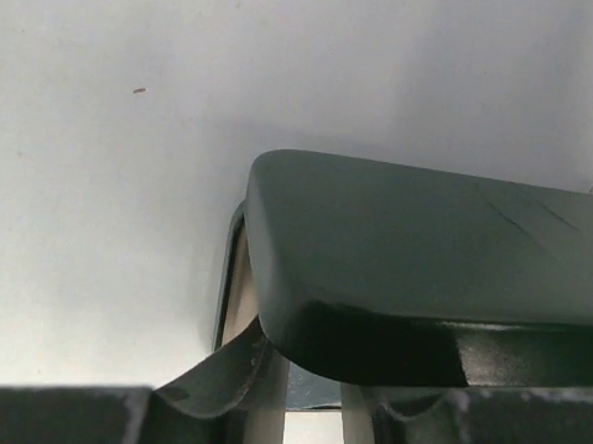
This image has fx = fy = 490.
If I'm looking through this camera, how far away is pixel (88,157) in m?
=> 0.135
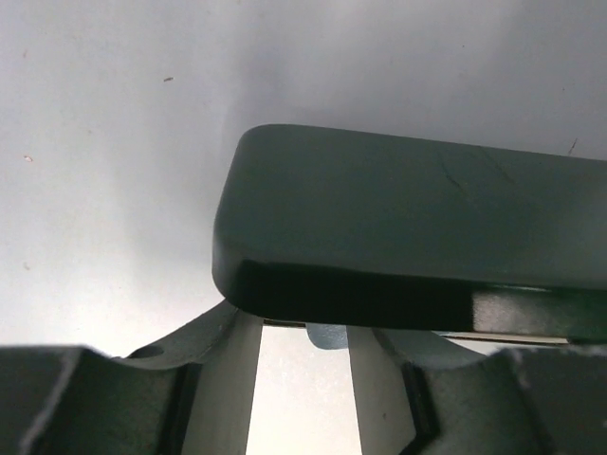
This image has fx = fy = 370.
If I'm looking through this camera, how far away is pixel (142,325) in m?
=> 0.169
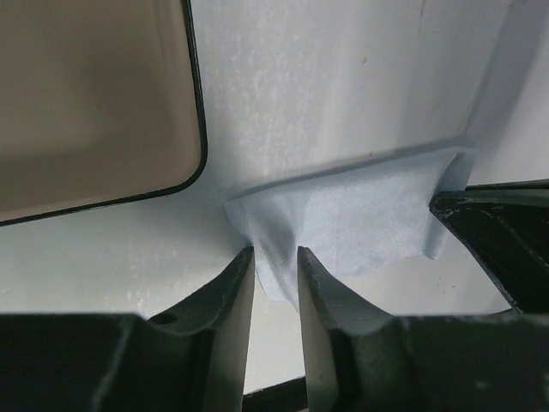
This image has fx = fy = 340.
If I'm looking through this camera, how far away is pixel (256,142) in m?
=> 0.125
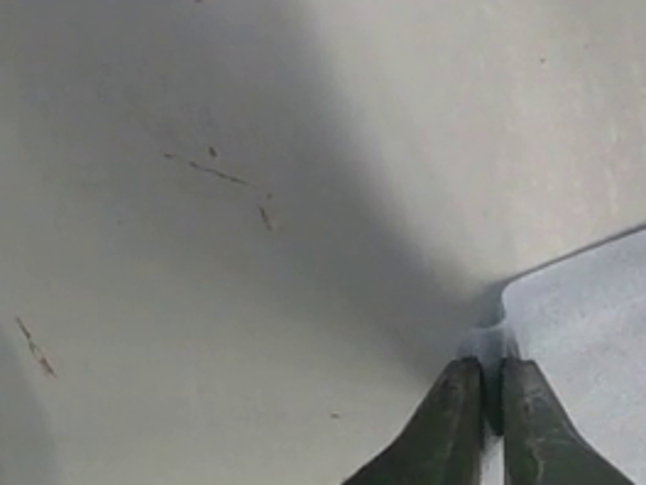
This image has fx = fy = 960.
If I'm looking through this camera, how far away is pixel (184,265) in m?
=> 0.145
